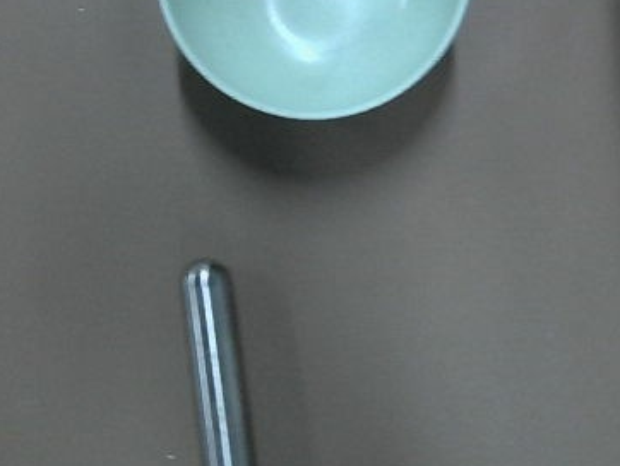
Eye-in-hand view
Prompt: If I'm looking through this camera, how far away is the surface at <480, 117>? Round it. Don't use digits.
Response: thirty-eight centimetres

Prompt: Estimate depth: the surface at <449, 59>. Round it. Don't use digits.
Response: thirty-eight centimetres

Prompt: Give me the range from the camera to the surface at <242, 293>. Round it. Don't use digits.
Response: thirty-nine centimetres

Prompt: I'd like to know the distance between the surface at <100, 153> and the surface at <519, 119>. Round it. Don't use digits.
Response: twenty-one centimetres

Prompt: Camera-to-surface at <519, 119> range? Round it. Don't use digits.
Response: thirty-eight centimetres

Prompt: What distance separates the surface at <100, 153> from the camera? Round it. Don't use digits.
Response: thirty-nine centimetres

